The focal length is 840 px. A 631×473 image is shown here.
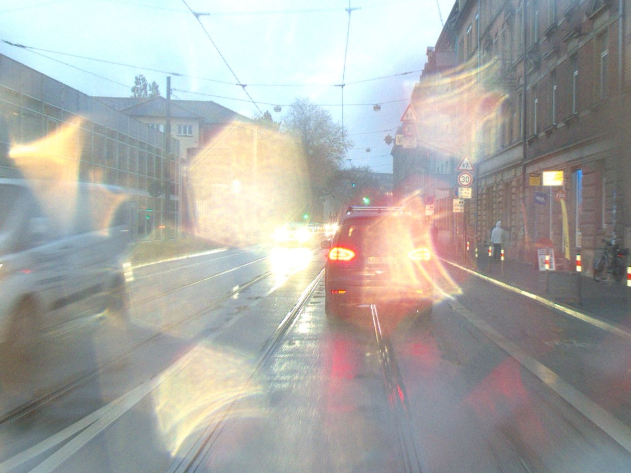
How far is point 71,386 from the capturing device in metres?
10.6

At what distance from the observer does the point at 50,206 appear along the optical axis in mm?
10088

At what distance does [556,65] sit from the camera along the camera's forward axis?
29376 millimetres

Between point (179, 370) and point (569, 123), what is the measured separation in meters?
21.5

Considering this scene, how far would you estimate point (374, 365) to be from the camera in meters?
13.0

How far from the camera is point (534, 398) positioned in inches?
296

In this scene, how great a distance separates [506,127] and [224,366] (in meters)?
32.7

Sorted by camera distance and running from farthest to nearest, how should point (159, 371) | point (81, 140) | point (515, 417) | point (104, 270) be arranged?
1. point (81, 140)
2. point (104, 270)
3. point (159, 371)
4. point (515, 417)

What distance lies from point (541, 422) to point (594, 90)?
19.8m

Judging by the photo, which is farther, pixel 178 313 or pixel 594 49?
pixel 594 49

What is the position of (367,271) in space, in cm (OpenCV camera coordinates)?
(83, 53, 1311)

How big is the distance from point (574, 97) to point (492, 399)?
72.0ft

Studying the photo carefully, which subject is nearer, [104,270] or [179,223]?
[104,270]

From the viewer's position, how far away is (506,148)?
113 feet

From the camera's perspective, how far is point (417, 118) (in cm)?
3494

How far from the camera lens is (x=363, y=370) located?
13.0m

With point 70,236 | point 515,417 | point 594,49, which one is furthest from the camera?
point 594,49

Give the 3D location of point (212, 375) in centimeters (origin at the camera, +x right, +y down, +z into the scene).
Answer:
(-103, 133, 858)

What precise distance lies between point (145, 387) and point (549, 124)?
2519 centimetres

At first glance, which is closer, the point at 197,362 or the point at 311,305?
the point at 197,362

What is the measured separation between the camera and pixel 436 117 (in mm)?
34830

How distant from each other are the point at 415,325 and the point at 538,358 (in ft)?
10.9

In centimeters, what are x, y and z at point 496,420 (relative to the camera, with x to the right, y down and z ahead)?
(142, 138, 650)
